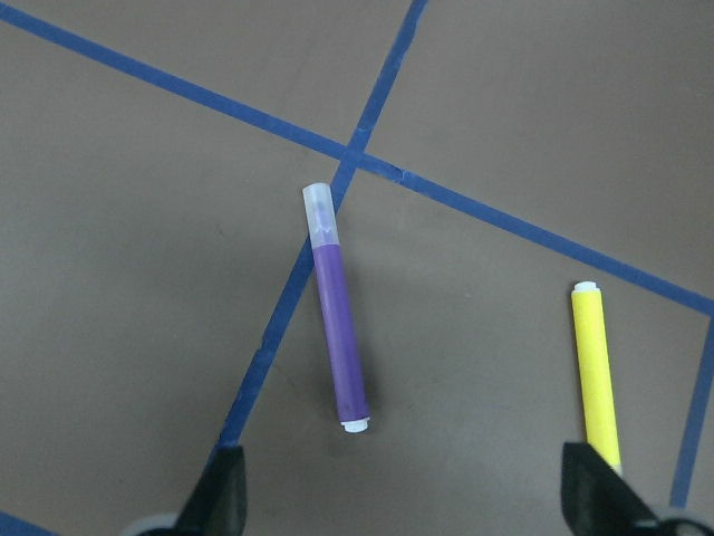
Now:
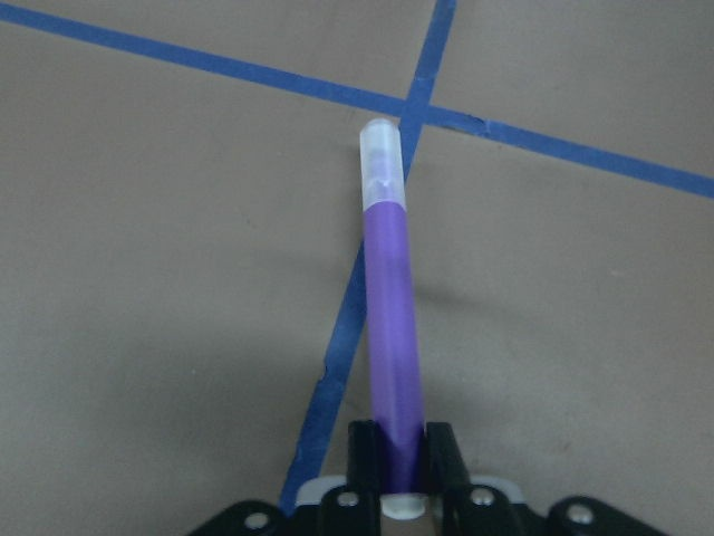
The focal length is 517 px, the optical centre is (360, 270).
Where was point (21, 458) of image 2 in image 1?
out of view
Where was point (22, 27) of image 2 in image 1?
out of view
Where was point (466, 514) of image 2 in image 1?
on the gripper
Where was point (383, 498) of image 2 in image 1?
on the gripper
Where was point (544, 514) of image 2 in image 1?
on the gripper
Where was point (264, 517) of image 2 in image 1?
on the gripper
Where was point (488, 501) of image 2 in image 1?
on the gripper
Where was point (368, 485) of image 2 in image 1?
on the gripper
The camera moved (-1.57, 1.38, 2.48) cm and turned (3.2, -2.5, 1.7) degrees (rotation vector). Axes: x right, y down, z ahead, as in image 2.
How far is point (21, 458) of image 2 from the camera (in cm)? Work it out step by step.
Match in image 1: out of view, so can't triangulate
Depth by eye ~ 16.8 cm
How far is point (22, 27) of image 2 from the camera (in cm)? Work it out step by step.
Match in image 1: out of view, so can't triangulate
Depth by eye ~ 23.7 cm
